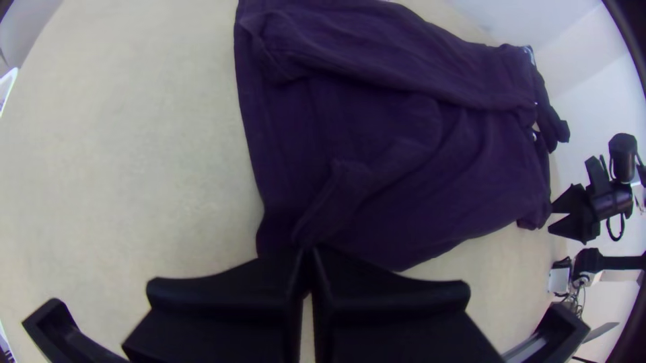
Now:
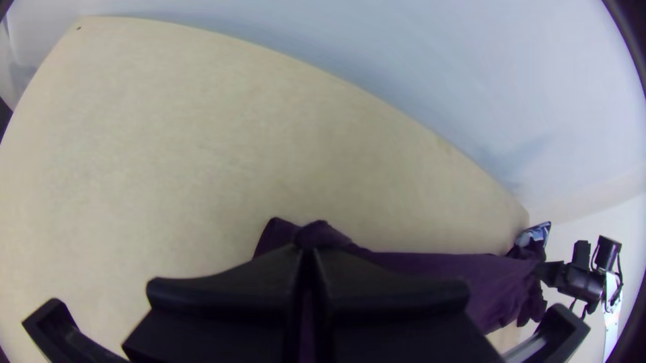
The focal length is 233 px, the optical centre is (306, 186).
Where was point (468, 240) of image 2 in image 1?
[436, 23]
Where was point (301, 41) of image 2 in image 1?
out of view
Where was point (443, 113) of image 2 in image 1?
out of view
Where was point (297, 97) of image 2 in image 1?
out of view
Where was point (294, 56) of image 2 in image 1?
out of view
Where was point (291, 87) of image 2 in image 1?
out of view
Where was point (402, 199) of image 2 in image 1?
out of view
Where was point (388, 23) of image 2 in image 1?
out of view
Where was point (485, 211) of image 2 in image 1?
[448, 17]
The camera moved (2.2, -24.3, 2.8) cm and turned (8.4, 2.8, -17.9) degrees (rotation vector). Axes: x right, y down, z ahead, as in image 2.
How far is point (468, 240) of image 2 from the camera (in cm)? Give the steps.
Same point in image 1: (436, 23)
Lens distortion: too large to triangulate
Depth ≈ 29.8 cm
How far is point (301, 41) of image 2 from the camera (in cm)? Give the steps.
Same point in image 1: out of view, so can't triangulate
Depth ≈ 24.2 cm
